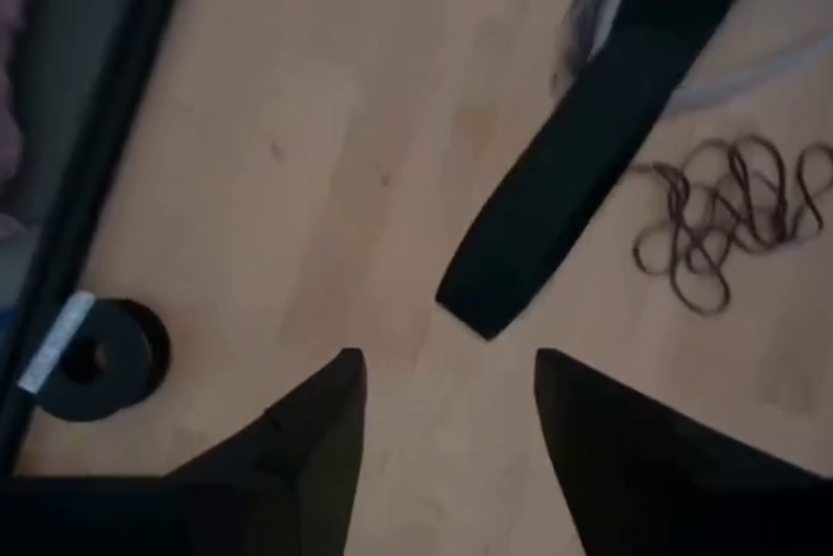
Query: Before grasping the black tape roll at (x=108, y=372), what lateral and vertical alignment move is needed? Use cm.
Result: left by 17 centimeters, then down by 8 centimeters
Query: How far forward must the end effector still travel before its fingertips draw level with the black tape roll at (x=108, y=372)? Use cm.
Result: approx. 14 centimeters
